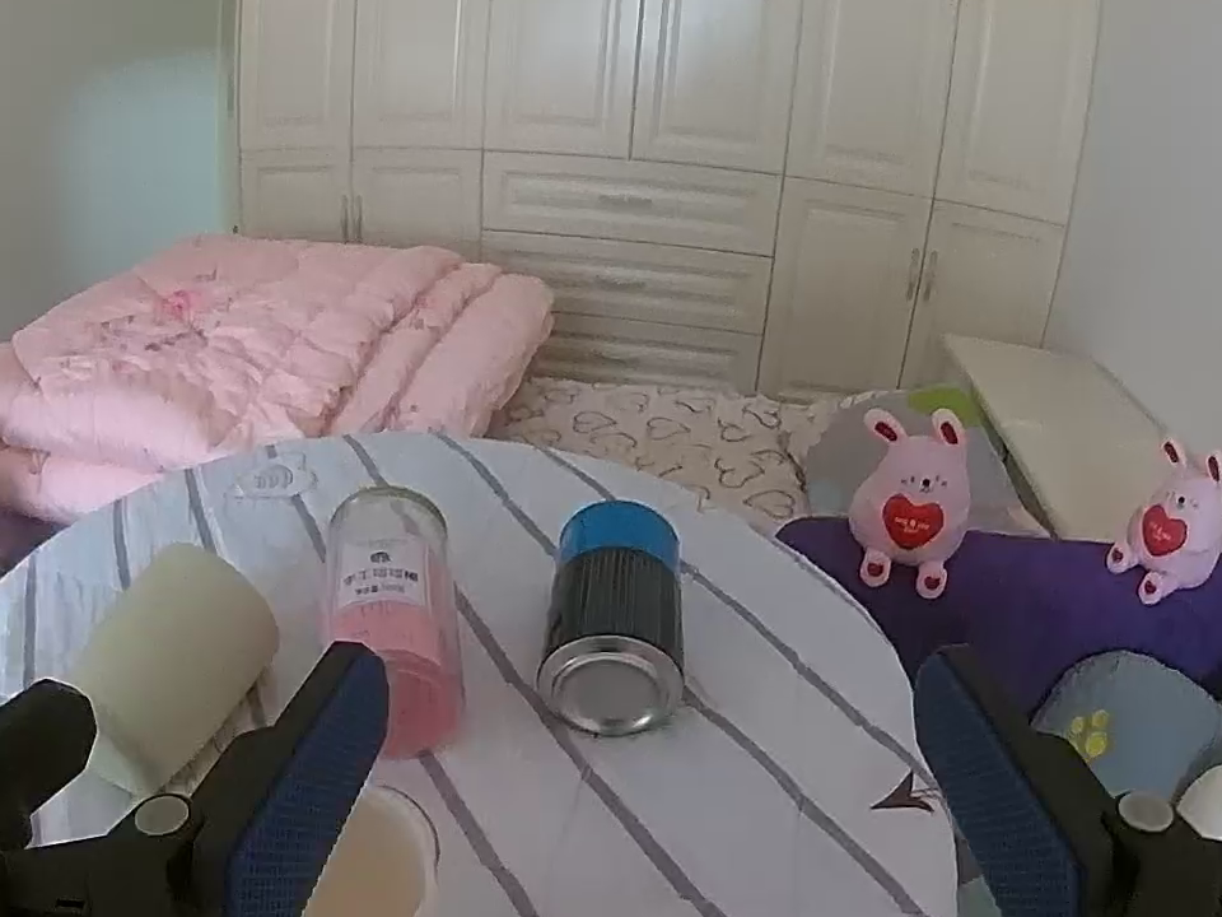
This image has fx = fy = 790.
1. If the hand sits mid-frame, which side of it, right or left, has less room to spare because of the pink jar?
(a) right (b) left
b
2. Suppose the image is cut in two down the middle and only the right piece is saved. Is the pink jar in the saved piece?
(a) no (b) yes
a
